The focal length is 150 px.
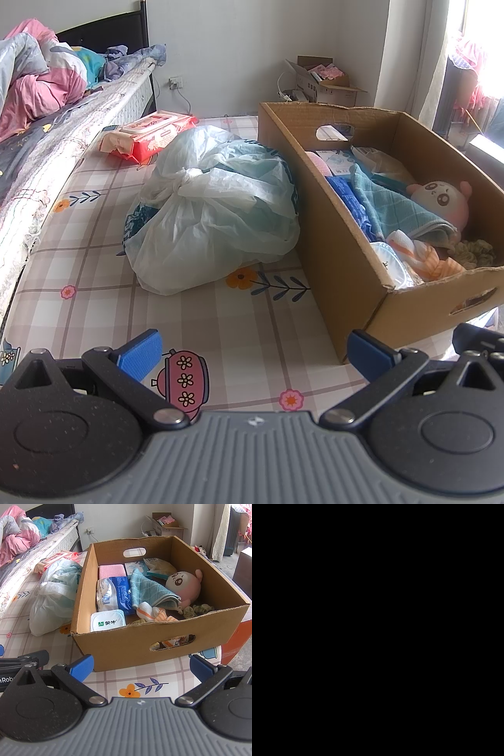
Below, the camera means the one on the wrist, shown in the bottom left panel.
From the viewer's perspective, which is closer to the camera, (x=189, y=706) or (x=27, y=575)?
(x=189, y=706)

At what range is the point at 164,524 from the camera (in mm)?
1388

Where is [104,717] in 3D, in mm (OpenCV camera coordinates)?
(-9, 32, 49)

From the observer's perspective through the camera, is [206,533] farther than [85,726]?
Yes

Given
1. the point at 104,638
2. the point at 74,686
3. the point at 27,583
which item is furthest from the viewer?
the point at 27,583

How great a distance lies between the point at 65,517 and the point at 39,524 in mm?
520

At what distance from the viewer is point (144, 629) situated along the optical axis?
199 mm

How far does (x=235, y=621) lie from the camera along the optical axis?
0.22m

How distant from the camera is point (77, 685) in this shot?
68 millimetres

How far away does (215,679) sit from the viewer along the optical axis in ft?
0.22

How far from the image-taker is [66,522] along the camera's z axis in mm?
1226

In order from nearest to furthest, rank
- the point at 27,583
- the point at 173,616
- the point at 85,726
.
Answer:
the point at 85,726
the point at 173,616
the point at 27,583

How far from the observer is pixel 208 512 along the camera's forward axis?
1061 mm

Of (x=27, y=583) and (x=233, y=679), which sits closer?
(x=233, y=679)

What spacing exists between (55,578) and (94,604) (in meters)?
0.12

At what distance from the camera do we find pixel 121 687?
0.862 feet

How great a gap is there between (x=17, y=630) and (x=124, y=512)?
1.93 meters

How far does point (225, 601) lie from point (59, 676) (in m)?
0.31

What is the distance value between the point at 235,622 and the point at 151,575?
27.6 cm

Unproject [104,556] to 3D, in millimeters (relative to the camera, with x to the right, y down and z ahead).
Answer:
(-76, -249, 470)

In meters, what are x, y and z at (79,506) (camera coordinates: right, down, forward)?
(-0.661, -1.564, 1.389)

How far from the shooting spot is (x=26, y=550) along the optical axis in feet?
2.94

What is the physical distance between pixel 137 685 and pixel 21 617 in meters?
0.42
